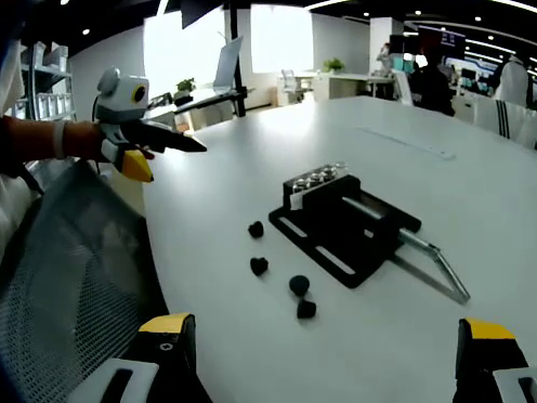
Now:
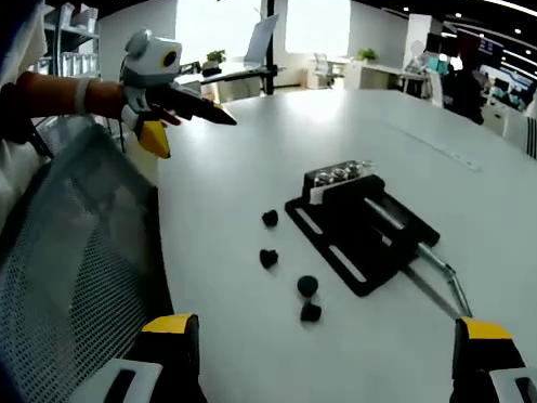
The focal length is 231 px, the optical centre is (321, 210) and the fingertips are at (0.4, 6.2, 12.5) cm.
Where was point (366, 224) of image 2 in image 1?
[347, 221]
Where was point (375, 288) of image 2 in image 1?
[365, 279]
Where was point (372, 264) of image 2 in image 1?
[359, 257]
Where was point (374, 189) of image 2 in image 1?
[350, 188]
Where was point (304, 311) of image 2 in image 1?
[300, 309]
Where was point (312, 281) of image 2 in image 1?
[303, 280]
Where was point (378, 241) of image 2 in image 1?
[361, 235]
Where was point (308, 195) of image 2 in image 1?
[288, 202]
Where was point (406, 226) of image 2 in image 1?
[385, 216]
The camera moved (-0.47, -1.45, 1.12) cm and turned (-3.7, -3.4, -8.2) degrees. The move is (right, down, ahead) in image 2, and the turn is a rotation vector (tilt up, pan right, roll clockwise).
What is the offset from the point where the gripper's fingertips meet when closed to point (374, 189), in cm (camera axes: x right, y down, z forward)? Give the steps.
Same point in image 1: (350, 188)
Lens distortion: too large to triangulate
Estimated depth: about 27.1 cm
Right of the camera: about 6.3 cm
Down from the camera: about -2.6 cm
Offset = (right, down, depth) - fingertips = (6.3, -2.6, 27.1) - (0.4, 6.2, 12.5) = (5.9, -8.8, 14.6) cm
Would the fingertips close on that exact spot? no
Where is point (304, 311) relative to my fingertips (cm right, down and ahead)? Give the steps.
Same point in image 1: (300, 309)
Lens distortion: small
With the camera's turn undone = (300, 309) rotated by (3.7, 3.4, 8.2) degrees = (302, 288)
Disparity in y = 288 - 311 = -23 px
Pixels from centre = 288 - 210 = 78 px
Depth = (focal length * move down - pixels from centre * move ahead) / disparity = (231 * (-1.45) - 78 * 1.12) / (-23) = (-334.95 - 87.36) / (-23) = -422.31 / (-23) = 18.4 cm
Right of the camera: about -1.4 cm
Down from the camera: about 8.5 cm
Offset = (right, down, depth) - fingertips = (-1.4, 8.5, 18.4) - (0.4, 6.2, 12.5) = (-1.8, 2.3, 5.9) cm
Would the fingertips close on that exact spot? no
